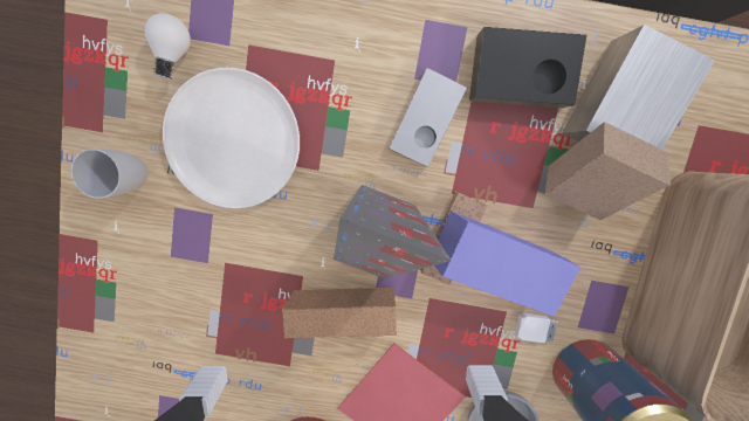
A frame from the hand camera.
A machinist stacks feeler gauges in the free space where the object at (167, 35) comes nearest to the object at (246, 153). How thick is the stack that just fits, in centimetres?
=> 0.9 cm
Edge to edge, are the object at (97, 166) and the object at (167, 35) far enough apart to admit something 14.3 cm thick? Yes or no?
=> No
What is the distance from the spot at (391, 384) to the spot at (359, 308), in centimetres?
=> 12.8 cm
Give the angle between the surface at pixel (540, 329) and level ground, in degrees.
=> 1°
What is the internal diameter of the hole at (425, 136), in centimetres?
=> 2.2 cm
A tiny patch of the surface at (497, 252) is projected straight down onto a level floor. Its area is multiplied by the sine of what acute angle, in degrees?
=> 82°
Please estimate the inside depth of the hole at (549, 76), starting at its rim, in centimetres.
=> 1.3 cm
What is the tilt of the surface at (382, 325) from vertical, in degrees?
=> 90°
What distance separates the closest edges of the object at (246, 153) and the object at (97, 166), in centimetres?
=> 2.6 cm
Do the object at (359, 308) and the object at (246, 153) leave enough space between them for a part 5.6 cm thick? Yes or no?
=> Yes
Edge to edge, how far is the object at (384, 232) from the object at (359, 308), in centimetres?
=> 1.0 cm
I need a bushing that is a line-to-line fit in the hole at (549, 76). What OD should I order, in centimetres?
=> 3.1 cm
